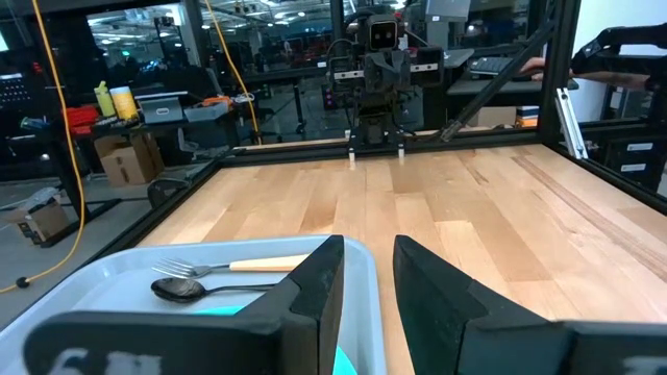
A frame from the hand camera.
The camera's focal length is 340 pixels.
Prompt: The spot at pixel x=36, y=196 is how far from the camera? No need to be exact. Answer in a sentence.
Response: Along the camera's viewing axis, the spot at pixel x=36, y=196 is 10 feet out.

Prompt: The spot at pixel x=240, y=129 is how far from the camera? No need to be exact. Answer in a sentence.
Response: Along the camera's viewing axis, the spot at pixel x=240, y=129 is 9 feet out.

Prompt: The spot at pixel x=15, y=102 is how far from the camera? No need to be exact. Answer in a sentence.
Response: Along the camera's viewing axis, the spot at pixel x=15, y=102 is 7 feet out.

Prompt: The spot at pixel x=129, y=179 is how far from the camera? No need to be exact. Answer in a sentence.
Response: Along the camera's viewing axis, the spot at pixel x=129, y=179 is 12 feet out.

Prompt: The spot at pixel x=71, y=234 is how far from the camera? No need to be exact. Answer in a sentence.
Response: Along the camera's viewing axis, the spot at pixel x=71, y=234 is 9 feet out.

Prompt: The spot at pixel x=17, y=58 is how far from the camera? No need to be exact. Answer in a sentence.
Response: Along the camera's viewing axis, the spot at pixel x=17, y=58 is 7 feet out.

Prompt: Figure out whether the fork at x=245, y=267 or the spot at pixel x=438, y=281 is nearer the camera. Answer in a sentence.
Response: Of the spot at pixel x=438, y=281 and the fork at x=245, y=267, the one in front from the camera's view is the spot at pixel x=438, y=281.

